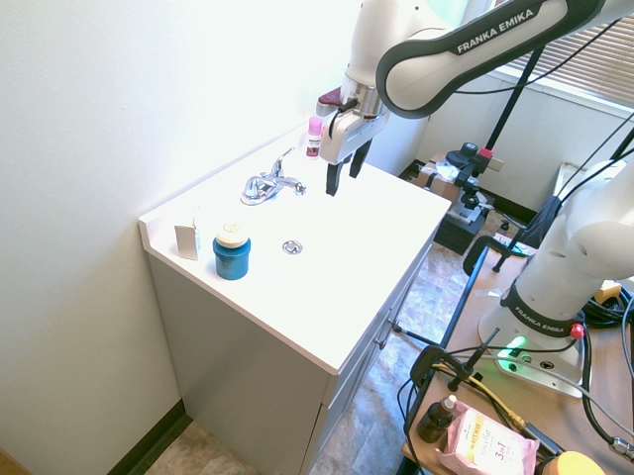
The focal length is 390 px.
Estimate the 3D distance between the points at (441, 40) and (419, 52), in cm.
2.8
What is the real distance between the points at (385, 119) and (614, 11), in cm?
38.4
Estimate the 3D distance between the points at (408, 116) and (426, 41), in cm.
9.4
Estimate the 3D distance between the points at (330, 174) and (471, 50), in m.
0.330
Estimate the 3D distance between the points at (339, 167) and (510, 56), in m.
0.325
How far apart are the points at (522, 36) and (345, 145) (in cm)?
29.6
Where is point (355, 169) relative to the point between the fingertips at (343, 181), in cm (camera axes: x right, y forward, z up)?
2.6, 1.6, 2.7
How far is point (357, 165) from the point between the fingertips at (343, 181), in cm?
4.5
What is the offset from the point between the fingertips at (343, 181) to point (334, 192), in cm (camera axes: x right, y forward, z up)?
-2.0, -3.7, -2.6
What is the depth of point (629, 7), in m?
0.436
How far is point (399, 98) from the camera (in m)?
0.520
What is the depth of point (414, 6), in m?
0.549
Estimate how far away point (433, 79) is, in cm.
49.4
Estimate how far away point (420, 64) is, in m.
0.491
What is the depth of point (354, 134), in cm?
67.1
